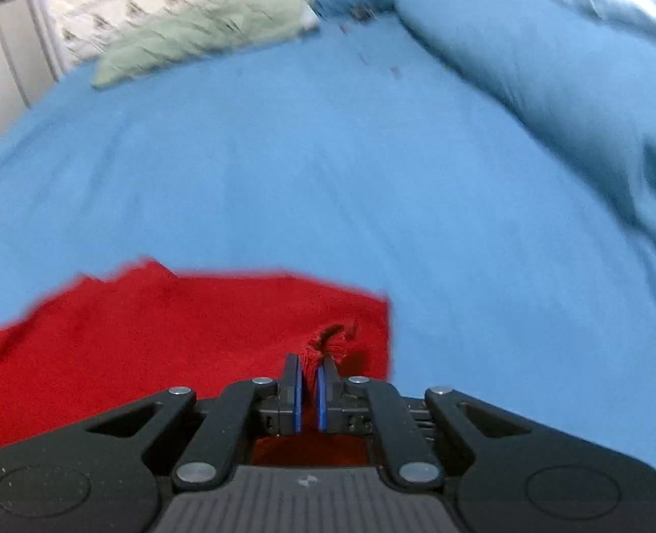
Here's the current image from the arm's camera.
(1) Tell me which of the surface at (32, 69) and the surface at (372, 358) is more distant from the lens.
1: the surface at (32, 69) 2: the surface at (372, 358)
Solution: 1
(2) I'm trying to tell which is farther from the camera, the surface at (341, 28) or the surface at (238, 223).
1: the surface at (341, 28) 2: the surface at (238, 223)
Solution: 1
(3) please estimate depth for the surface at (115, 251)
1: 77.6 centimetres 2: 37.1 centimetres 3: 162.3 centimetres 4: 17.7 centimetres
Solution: 2
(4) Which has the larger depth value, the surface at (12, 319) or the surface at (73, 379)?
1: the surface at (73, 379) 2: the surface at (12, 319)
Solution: 2
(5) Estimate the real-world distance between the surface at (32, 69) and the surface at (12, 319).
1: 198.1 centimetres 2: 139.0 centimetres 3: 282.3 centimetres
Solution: 2
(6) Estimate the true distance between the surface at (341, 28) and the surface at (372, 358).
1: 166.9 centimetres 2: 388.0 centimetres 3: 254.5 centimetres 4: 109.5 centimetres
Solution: 4
